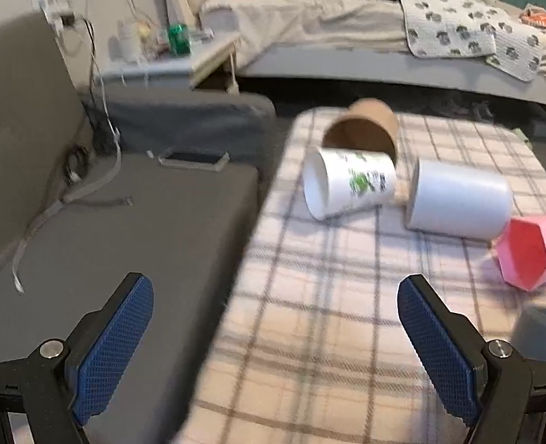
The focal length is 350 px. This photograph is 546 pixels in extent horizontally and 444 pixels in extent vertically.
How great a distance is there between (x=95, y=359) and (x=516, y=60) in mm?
1638

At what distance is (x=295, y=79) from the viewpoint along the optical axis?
1.629m

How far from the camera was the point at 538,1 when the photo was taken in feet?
6.059

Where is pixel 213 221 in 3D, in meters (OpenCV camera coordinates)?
(-0.114, 0.000, 0.655)

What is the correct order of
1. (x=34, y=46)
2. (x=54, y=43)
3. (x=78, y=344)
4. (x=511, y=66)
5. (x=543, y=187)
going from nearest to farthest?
(x=78, y=344) < (x=543, y=187) < (x=34, y=46) < (x=54, y=43) < (x=511, y=66)

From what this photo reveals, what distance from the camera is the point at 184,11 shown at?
127.2cm

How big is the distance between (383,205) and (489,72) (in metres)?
1.293

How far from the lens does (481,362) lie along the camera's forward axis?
0.218ft

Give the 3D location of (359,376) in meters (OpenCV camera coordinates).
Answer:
(0.061, 0.113, 0.228)

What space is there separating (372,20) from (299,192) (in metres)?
1.187

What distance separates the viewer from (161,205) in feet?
2.281

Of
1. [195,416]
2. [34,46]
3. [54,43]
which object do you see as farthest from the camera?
[54,43]

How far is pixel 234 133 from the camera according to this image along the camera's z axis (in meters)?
0.790

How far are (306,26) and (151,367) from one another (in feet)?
4.399

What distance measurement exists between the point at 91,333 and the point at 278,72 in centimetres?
148.3

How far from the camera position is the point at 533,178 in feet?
1.258

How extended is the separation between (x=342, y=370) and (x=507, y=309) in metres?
0.160

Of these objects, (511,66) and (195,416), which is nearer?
(195,416)

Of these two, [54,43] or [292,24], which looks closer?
[54,43]

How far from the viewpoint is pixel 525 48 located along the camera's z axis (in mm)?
1041

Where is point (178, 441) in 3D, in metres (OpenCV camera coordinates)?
(-0.063, 0.151, 0.195)

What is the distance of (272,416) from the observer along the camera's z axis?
0.209 metres

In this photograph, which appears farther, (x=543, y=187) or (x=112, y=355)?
(x=543, y=187)
